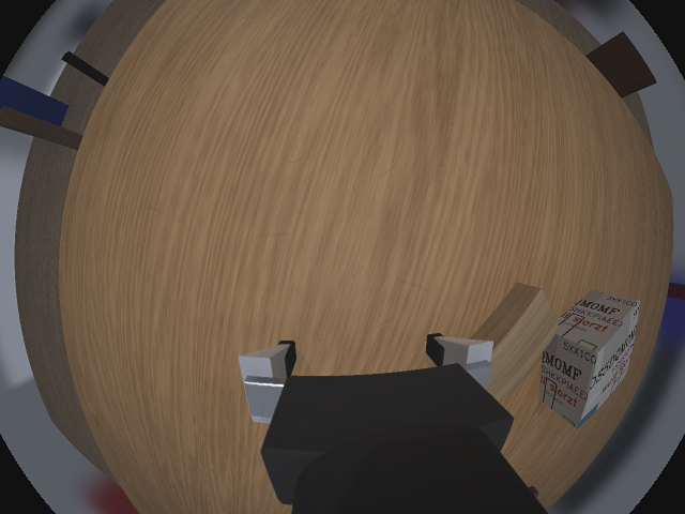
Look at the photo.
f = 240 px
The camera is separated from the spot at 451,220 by 137 millimetres.
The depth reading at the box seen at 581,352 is 100 millimetres.
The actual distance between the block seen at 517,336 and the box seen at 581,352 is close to 66 millimetres.
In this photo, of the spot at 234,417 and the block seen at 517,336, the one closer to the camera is the block seen at 517,336.
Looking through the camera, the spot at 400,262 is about 138 millimetres away.
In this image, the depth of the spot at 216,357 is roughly 139 millimetres.
